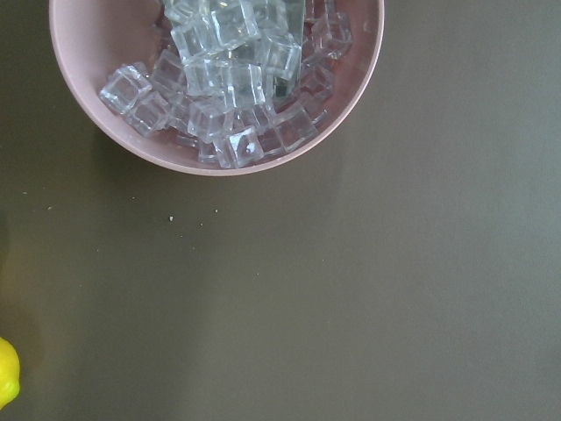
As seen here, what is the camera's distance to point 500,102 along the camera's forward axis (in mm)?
340

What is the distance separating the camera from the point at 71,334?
0.327 m

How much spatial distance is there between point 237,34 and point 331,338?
23.8 cm

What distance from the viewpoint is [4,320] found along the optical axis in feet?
1.070

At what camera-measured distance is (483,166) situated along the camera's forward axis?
0.338 meters

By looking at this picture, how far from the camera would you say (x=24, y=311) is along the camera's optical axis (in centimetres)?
32.7

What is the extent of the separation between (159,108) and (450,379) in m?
0.311

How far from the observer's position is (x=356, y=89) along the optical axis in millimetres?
247

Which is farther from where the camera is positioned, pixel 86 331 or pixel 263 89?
pixel 86 331

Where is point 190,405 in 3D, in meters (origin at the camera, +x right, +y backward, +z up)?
(-0.074, -0.328, -0.159)

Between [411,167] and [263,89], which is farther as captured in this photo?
[411,167]

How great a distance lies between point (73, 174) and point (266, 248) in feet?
0.554

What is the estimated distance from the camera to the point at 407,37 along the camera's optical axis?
1.113 ft

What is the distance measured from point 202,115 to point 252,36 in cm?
5.7

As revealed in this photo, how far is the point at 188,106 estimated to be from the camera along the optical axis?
270mm

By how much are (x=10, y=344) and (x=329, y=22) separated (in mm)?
351

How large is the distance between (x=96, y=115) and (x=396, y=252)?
0.797 feet

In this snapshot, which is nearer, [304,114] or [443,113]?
[304,114]

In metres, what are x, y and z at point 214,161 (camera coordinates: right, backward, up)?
(-0.046, -0.277, 0.032)

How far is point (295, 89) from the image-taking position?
0.904ft

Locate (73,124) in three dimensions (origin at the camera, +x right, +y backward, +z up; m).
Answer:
(-0.170, -0.331, 0.070)
